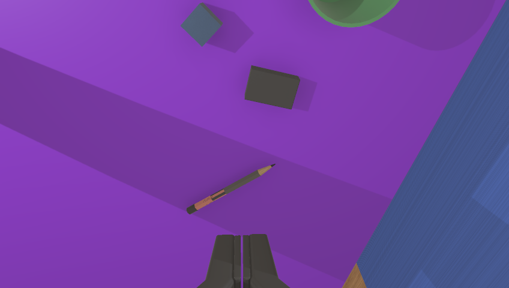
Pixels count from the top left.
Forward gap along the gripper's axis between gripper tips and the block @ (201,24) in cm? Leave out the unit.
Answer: 25.7
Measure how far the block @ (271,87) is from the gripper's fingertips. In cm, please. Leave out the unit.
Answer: 26.9
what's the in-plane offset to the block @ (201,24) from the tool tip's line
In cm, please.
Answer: 3.7 to the left and 4.7 up
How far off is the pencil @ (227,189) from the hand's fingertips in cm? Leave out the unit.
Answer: 32.0
